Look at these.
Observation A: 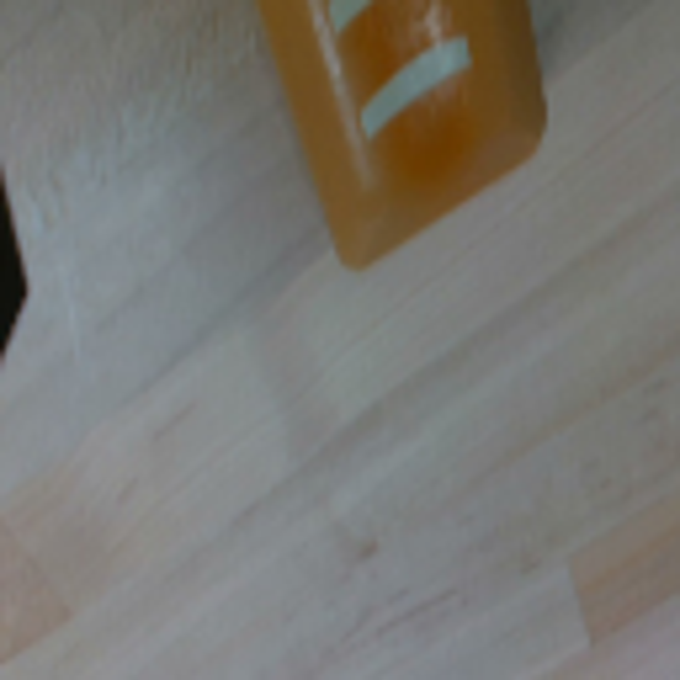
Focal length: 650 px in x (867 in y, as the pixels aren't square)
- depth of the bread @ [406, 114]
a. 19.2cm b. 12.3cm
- b
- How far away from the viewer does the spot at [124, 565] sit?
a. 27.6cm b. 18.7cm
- b
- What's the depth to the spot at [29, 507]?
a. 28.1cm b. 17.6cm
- b
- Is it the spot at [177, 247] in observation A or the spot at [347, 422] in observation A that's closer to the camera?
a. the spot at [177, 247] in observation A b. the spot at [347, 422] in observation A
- a
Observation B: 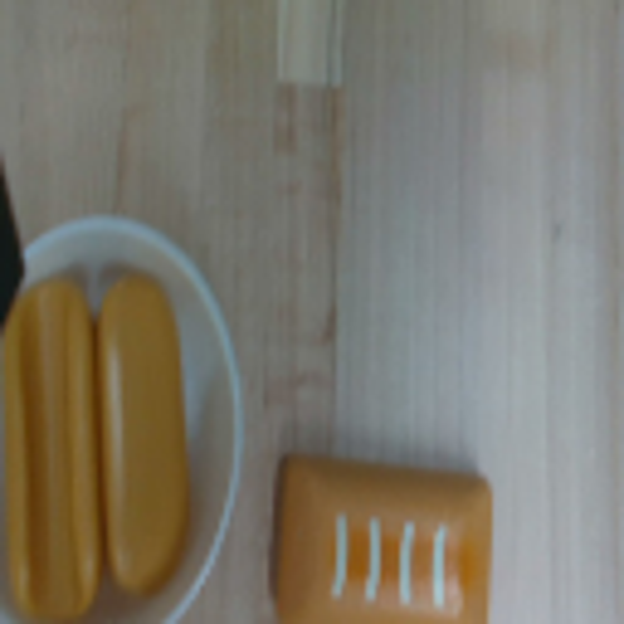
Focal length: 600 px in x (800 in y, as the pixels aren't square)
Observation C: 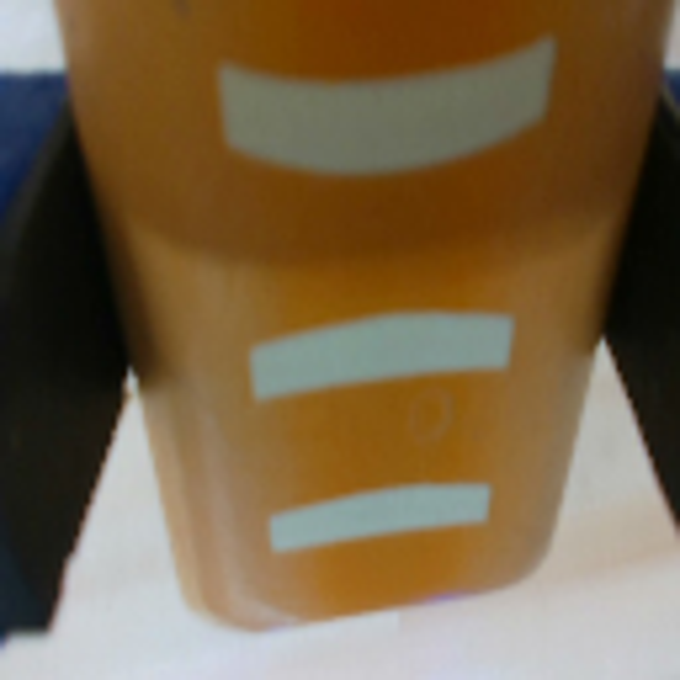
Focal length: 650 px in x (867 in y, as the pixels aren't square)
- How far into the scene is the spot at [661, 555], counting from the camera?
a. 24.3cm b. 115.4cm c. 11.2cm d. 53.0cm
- a
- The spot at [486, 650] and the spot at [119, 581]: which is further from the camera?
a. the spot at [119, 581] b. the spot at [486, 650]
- b
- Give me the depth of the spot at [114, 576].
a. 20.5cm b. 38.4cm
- a
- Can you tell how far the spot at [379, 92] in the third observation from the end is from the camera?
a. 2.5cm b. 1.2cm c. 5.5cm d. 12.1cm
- d
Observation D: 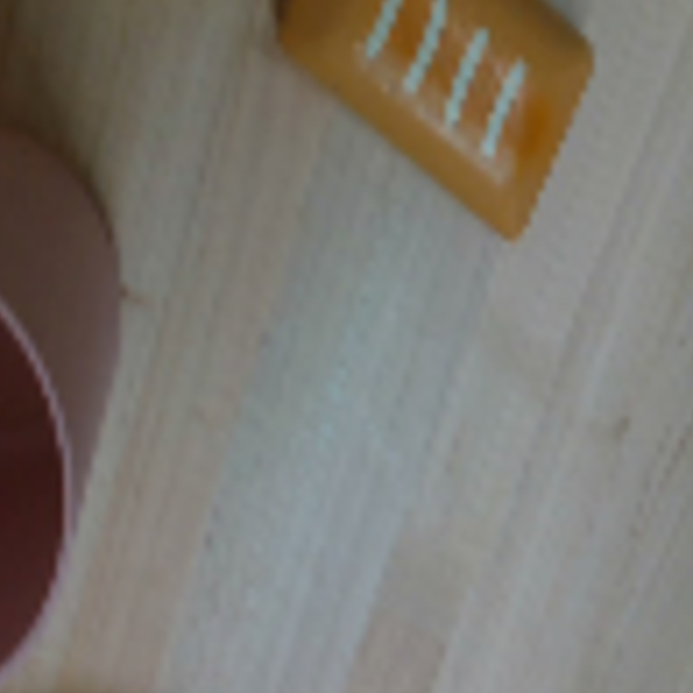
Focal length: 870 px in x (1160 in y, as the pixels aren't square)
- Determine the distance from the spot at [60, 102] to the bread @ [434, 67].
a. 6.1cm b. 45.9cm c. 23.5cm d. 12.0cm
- d
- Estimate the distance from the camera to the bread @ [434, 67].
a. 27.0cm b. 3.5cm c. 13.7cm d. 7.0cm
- a
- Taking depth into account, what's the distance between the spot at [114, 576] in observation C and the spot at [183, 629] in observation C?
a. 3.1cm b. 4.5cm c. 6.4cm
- a
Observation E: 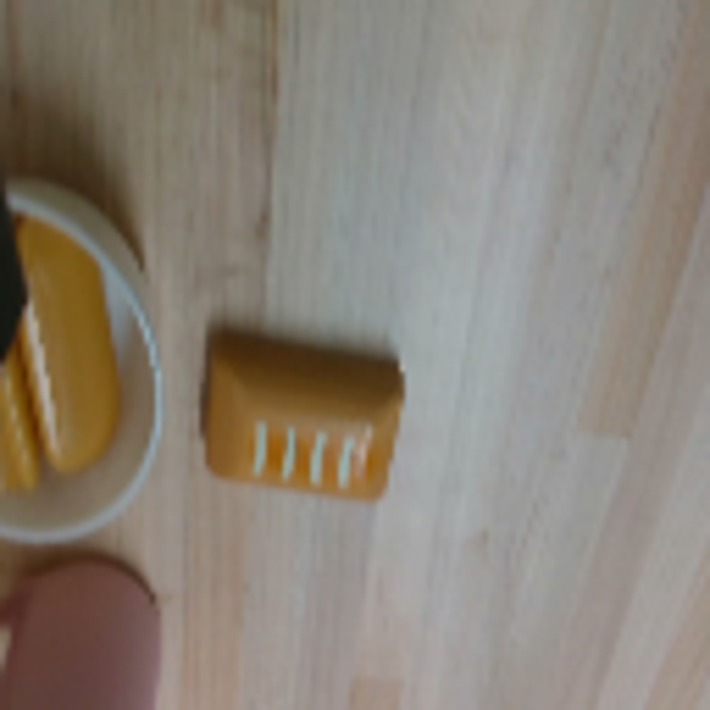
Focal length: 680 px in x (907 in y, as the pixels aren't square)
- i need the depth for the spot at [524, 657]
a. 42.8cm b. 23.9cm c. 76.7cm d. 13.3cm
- a
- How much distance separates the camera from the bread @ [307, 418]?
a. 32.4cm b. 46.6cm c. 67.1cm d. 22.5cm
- a
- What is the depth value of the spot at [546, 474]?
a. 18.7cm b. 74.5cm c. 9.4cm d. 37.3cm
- d
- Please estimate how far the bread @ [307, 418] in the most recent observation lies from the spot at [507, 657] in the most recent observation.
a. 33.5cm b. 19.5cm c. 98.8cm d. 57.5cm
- b
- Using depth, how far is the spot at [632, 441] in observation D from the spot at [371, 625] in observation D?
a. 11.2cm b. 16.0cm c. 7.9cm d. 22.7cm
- a
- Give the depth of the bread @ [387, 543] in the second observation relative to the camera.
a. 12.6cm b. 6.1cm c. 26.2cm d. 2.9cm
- c
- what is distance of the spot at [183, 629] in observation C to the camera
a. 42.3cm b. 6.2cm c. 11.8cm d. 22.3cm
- d
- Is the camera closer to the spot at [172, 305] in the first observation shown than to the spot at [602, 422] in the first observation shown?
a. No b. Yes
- b
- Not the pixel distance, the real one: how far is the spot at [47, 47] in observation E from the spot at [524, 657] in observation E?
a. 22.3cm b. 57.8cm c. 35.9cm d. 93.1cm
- c
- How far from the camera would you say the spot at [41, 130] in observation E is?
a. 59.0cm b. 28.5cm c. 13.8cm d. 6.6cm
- b
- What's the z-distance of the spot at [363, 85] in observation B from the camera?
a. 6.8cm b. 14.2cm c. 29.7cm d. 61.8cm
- c
